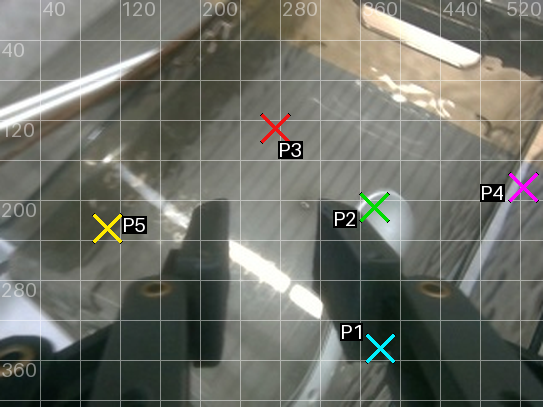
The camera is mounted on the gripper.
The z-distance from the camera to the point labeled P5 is 22.9cm.
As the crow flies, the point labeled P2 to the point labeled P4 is 10.2cm.
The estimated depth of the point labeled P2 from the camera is 21.9cm.
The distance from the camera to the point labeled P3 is 26.2cm.
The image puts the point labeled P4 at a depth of 24.4cm.
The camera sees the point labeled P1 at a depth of 7.8cm.
